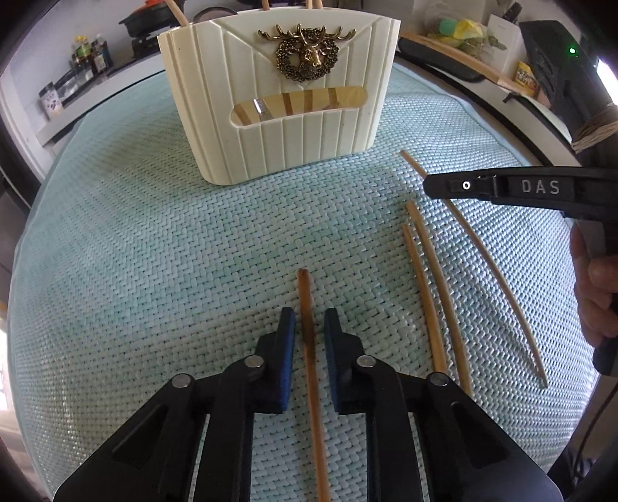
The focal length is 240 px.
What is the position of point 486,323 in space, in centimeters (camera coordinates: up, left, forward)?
(-4.7, -12.4, 12.6)

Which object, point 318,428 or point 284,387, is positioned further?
point 318,428

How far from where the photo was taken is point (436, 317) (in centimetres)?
12.1

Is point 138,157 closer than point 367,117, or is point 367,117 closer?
point 367,117

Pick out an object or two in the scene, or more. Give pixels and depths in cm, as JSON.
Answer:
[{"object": "shared white holder", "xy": [277, 99], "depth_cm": 12.7}, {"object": "darker chopstick", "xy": [306, 304], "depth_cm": 13.0}, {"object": "woven mat", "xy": [154, 231], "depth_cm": 15.5}]

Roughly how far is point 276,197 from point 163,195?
10.1cm

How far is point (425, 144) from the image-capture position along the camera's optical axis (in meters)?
0.21

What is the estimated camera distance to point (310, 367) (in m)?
0.11

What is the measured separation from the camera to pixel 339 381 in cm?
7.3

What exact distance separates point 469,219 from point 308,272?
0.481 ft

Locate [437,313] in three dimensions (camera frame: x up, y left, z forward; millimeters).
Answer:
(-35, -80, 128)

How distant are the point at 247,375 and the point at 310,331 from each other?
0.182 ft

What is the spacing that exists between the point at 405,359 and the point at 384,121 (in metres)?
0.24

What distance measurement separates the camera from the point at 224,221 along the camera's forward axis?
6.30 inches

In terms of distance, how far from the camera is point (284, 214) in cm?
16.2

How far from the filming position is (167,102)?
274mm

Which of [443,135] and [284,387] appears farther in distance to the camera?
[443,135]

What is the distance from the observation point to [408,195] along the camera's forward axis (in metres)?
0.17
